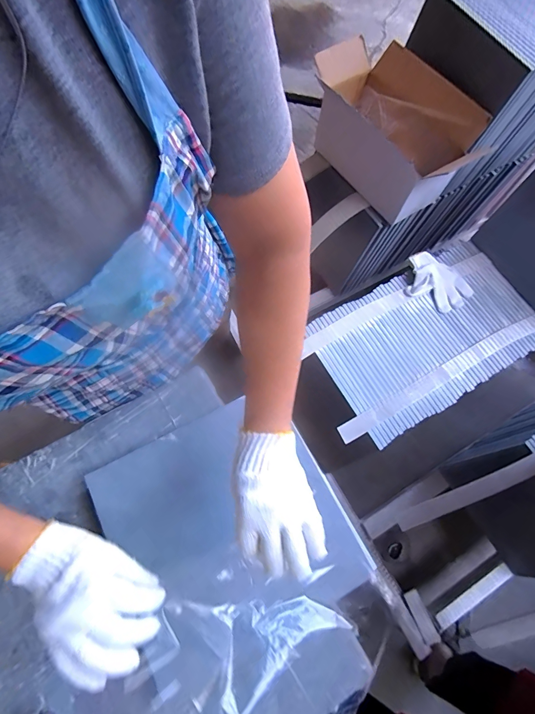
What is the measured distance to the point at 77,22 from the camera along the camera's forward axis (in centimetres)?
14.4

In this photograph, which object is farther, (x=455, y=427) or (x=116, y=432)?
(x=455, y=427)

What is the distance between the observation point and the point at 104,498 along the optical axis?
1.703 feet

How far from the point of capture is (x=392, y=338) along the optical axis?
2.742 feet

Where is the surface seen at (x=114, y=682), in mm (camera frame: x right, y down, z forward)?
(-198, 421, 473)

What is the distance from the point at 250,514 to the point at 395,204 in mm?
803

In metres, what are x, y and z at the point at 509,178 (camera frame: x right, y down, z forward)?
(0.736, -0.542, 1.110)

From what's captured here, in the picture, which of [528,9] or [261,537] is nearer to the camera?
[261,537]

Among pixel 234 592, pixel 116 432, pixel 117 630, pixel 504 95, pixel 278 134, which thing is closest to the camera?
pixel 278 134

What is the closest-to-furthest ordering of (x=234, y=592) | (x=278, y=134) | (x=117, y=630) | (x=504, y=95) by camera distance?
(x=278, y=134) < (x=117, y=630) < (x=234, y=592) < (x=504, y=95)

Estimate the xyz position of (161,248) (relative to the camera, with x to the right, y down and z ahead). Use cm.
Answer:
(-6.3, -6.5, 21.8)

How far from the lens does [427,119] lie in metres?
0.858

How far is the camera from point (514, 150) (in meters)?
0.988

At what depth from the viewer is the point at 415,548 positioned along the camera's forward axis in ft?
3.581

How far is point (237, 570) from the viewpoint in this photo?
484 mm

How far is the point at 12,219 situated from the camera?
0.584 ft

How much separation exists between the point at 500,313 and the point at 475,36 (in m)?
0.604

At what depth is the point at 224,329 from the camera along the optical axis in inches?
44.93

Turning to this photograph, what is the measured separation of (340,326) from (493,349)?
353 millimetres

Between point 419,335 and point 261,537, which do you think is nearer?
point 261,537

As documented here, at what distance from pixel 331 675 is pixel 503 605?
36.79 inches

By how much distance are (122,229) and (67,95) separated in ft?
0.210

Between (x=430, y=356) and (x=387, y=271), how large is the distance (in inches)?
21.46
